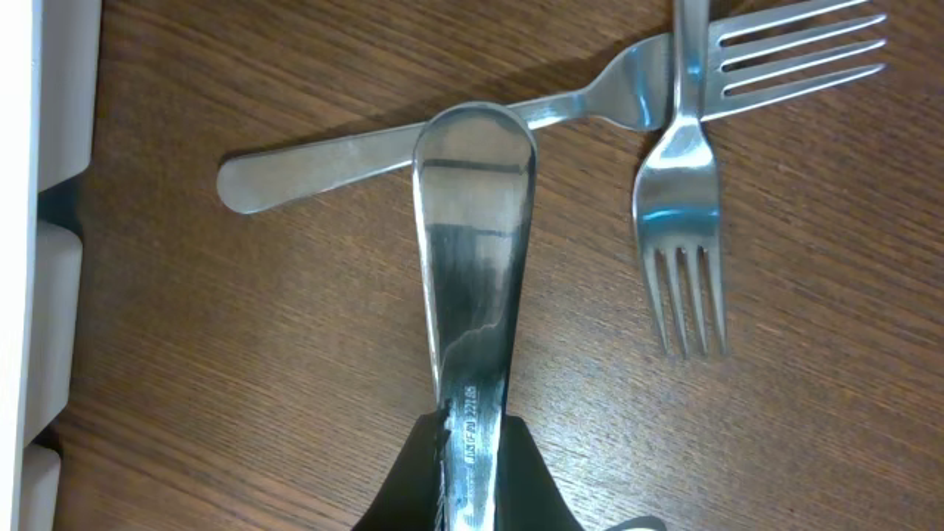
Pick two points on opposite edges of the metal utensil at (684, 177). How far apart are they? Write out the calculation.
Actual size ≈ 2.5 cm
Edges: (636, 180), (718, 176)
Size in the image = sqrt((718 - 636)^2 + (180 - 176)^2) = 82 px
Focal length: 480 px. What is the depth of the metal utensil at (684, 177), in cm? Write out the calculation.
Depth = focal length * actual size / size in the image = 480 * 2.5 / 82 = 14.6 cm
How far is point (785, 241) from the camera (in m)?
0.150
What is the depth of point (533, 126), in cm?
14.7
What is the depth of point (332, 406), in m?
0.185
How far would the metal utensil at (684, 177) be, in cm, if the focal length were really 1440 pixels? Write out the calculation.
Depth = focal length * actual size / size in the image = 1440 * 2.5 / 82 = 43.9 cm
